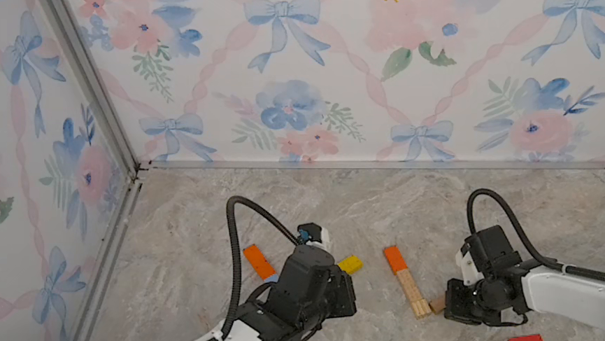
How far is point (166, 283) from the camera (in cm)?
103.4
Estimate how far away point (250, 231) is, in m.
1.11
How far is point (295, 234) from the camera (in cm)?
77.1
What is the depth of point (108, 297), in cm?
103.2
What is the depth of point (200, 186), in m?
1.19
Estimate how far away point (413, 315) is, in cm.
98.6
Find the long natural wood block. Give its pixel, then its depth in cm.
(415, 297), 100.3 cm
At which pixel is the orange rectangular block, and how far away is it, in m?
(397, 262), 1.059 m
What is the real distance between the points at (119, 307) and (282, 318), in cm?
49.4
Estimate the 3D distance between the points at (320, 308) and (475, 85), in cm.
62.9
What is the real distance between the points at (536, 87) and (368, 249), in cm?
49.7
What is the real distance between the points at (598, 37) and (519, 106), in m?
0.20
